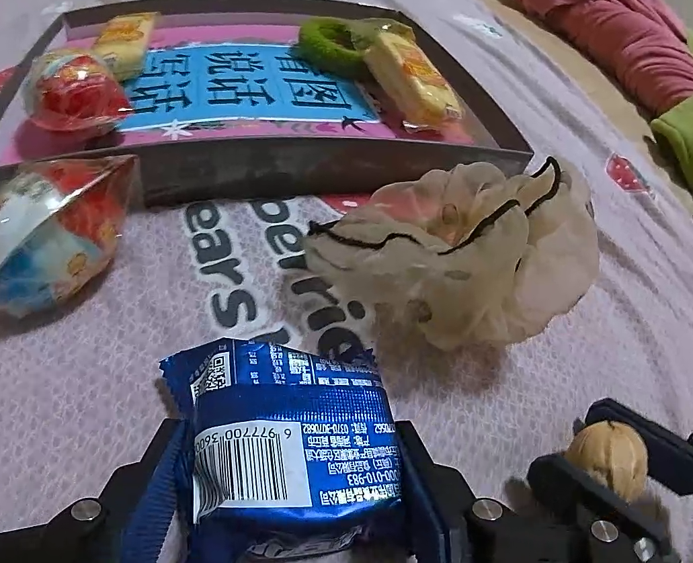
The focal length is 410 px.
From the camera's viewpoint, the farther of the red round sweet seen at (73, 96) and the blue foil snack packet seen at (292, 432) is the red round sweet.
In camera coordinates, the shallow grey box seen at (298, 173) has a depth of 187 mm.
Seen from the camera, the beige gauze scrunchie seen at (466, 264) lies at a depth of 120 mm.
